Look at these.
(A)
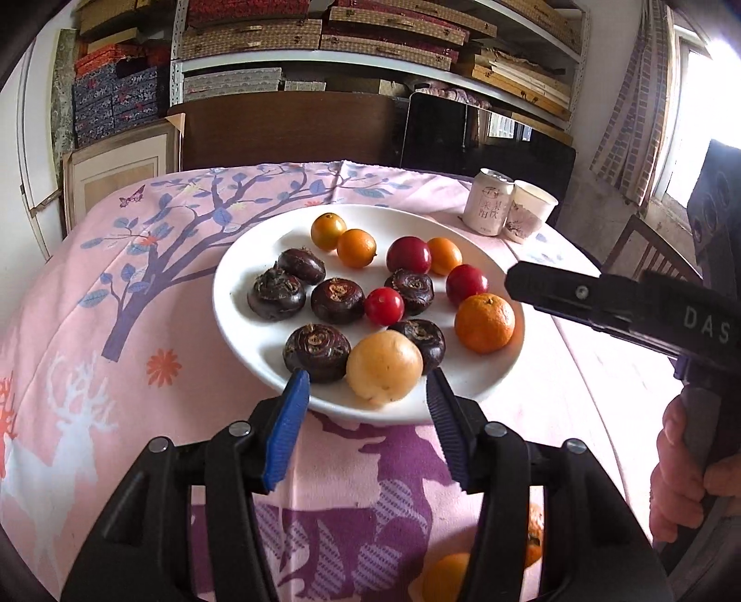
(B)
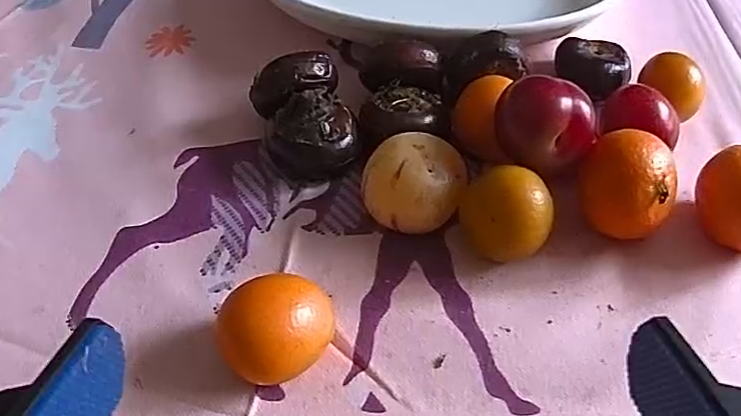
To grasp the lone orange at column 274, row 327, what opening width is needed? approx. 0.040 meters
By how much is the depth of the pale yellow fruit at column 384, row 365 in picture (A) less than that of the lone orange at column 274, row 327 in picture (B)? 0.041 meters
